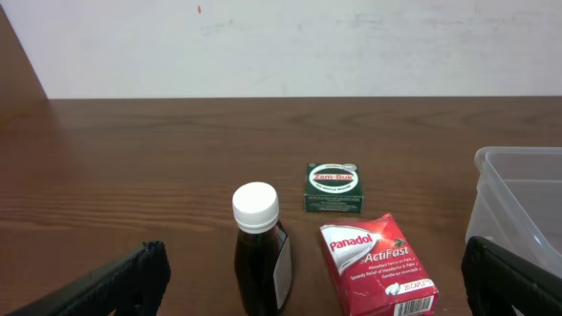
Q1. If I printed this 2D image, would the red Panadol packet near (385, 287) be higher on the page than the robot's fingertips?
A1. No

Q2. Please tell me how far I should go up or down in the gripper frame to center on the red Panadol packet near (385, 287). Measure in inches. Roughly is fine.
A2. Down by 5 inches

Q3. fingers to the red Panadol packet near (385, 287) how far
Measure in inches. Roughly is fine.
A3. 6 inches

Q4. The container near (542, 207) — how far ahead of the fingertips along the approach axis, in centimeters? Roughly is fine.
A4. 15 centimeters

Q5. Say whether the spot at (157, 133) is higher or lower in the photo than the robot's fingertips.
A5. Higher

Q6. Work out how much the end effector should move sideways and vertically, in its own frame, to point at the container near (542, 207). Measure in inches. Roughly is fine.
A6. Right by 8 inches, down by 4 inches

